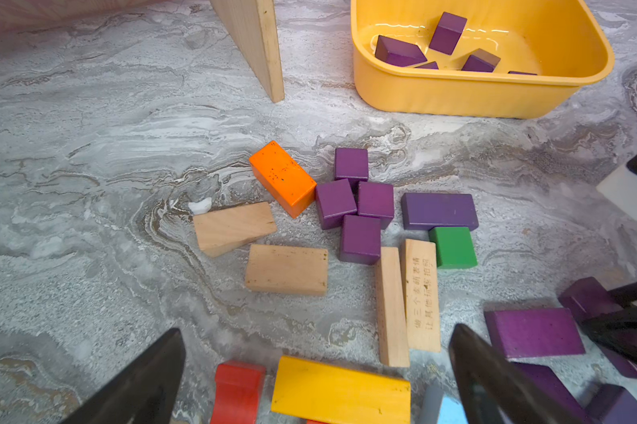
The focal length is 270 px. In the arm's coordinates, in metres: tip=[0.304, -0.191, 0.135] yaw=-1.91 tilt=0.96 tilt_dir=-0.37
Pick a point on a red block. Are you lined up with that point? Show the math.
Red block: at (239, 377)
Where the gripper would land, going straight down: (312, 339)
Gap right in the picture ≈ -0.046 m
Gap up in the picture ≈ -0.019 m
Picture right, in the arm's axes = (cos(yaw), sin(yaw)) = (cos(-1.91), sin(-1.91)) = (-0.333, -0.943)
Picture up, in the arm's axes = (-sin(yaw), cos(yaw)) = (0.943, -0.333)
Move = gap right × picture right + gap up × picture up = -0.046 × (-0.333, -0.943) + (-0.019) × (0.943, -0.333) = (-0.003, 0.050) m
New position = tip + move = (0.304, -0.191) + (-0.003, 0.050) = (0.301, -0.141) m
Distance to move = √((-0.003)² + 0.050²) = 0.050 m
Lined up (within 0.02 m)? 0.050 ≥ 0.02, so no
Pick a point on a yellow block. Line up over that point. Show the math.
Yellow block: at (319, 392)
Where the gripper would land, going straight down: (312, 339)
Gap right in the picture ≈ 0.005 m
Gap up in the picture ≈ -0.029 m
Picture right, in the arm's axes = (cos(yaw), sin(yaw)) = (cos(-1.91), sin(-1.91)) = (-0.333, -0.943)
Picture up, in the arm's axes = (-sin(yaw), cos(yaw)) = (0.943, -0.333)
Move = gap right × picture right + gap up × picture up = 0.005 × (-0.333, -0.943) + (-0.029) × (0.943, -0.333) = (-0.029, 0.005) m
New position = tip + move = (0.304, -0.191) + (-0.029, 0.005) = (0.275, -0.186) m
Distance to move = √((-0.029)² + 0.005²) = 0.029 m
Lined up before moving (within 0.02 m)? 0.029 ≥ 0.02, so no
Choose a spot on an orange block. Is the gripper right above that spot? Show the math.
Orange block: at (277, 170)
Where the gripper would land, going straight down: (312, 339)
Gap right in the picture ≈ -0.032 m
Gap up in the picture ≈ 0.122 m
Picture right, in the arm's axes = (cos(yaw), sin(yaw)) = (cos(-1.91), sin(-1.91)) = (-0.333, -0.943)
Picture up, in the arm's axes = (-sin(yaw), cos(yaw)) = (0.943, -0.333)
Move = gap right × picture right + gap up × picture up = -0.032 × (-0.333, -0.943) + 0.122 × (0.943, -0.333) = (0.126, -0.010) m
New position = tip + move = (0.304, -0.191) + (0.126, -0.010) = (0.430, -0.201) m
Distance to move = √(0.126² + (-0.010)²) = 0.126 m
Lined up (within 0.02 m)? 0.126 ≥ 0.02, so no
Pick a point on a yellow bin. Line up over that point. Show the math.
Yellow bin: at (531, 23)
Where the gripper would land, going straight down: (312, 339)
Gap right in the picture ≈ 0.266 m
Gap up in the picture ≈ 0.320 m
Picture right, in the arm's axes = (cos(yaw), sin(yaw)) = (cos(-1.91), sin(-1.91)) = (-0.333, -0.943)
Picture up, in the arm's axes = (-sin(yaw), cos(yaw)) = (0.943, -0.333)
Move = gap right × picture right + gap up × picture up = 0.266 × (-0.333, -0.943) + 0.320 × (0.943, -0.333) = (0.213, -0.357) m
New position = tip + move = (0.304, -0.191) + (0.213, -0.357) = (0.517, -0.548) m
Distance to move = √(0.213² + (-0.357)²) = 0.416 m
Lined up before moving (within 0.02 m)? 0.416 ≥ 0.02, so no
